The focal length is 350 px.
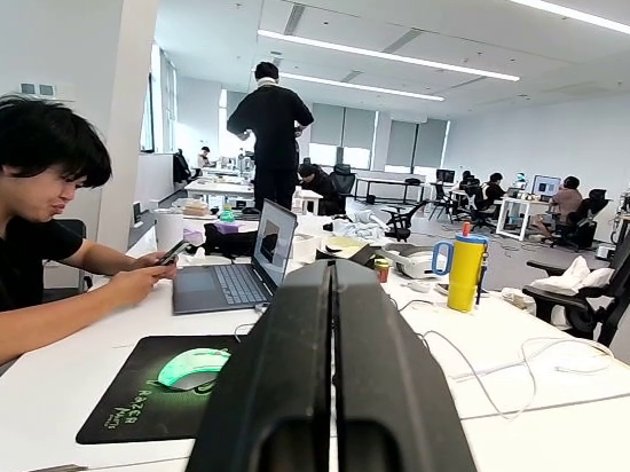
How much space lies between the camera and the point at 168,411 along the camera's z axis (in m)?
0.506

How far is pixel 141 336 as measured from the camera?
706 mm

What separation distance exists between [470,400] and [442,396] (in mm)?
620

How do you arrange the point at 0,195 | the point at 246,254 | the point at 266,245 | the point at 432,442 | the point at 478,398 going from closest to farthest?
1. the point at 432,442
2. the point at 478,398
3. the point at 0,195
4. the point at 266,245
5. the point at 246,254

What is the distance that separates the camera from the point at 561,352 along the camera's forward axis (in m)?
0.744

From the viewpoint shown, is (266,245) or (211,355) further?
(266,245)

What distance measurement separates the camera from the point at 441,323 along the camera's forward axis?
2.806 ft

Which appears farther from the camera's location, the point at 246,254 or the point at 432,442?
the point at 246,254

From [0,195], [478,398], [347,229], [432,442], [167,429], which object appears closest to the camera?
[432,442]

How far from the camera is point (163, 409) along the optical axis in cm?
51.0

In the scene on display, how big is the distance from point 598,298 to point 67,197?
206.9 cm

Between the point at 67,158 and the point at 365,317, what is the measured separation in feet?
2.825

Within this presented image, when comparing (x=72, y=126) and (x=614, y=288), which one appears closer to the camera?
(x=72, y=126)

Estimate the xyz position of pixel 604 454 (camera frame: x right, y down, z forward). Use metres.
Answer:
(0.410, 0.309, 0.464)

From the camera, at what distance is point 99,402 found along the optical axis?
1.693 ft

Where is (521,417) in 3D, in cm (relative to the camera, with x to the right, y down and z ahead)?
(33.0, 29.0, 53.5)

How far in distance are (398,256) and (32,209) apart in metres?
1.004

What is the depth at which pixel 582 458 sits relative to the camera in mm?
455

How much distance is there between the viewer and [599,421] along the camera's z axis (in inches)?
20.88

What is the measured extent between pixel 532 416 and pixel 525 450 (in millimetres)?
87

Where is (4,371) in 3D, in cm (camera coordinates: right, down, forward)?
(-52.3, 22.9, 59.5)

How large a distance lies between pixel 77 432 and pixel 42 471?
0.205 feet

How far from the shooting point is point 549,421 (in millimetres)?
528
